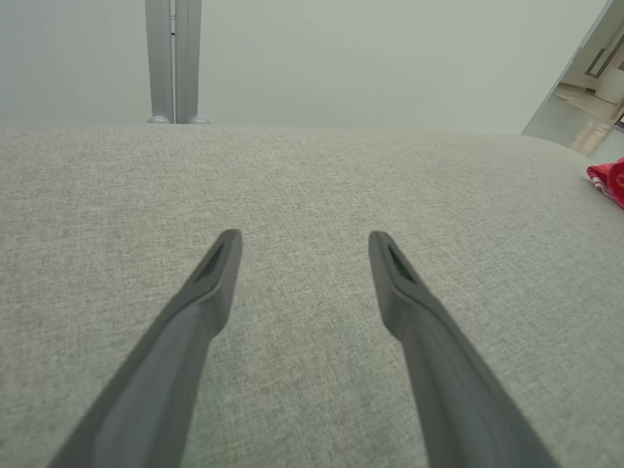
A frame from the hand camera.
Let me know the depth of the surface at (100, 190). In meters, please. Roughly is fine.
The depth is 0.16 m.
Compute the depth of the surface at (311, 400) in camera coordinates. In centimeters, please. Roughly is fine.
Looks like 11 cm.
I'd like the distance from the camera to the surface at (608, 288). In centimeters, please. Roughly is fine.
It's about 21 cm away.
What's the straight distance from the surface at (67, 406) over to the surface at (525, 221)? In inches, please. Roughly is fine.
About 11 in apart.
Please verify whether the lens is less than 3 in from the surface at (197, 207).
no
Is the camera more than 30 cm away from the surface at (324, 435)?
no
